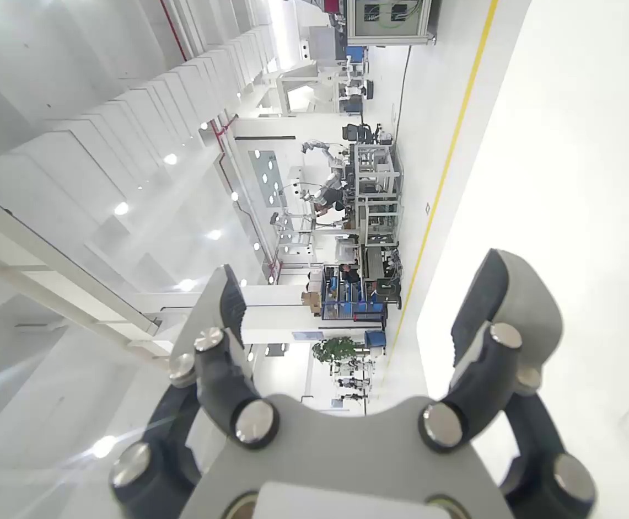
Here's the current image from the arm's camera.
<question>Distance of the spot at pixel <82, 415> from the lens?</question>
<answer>The depth is 4236 millimeters.</answer>
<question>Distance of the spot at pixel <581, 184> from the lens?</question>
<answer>The depth is 230 millimeters.</answer>
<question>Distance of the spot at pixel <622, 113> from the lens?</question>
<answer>The depth is 184 millimeters.</answer>
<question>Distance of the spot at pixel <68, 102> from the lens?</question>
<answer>The depth is 3425 millimeters.</answer>
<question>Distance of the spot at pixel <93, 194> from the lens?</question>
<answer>The depth is 3628 millimeters.</answer>
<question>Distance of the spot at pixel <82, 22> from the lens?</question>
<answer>The depth is 3331 millimeters.</answer>
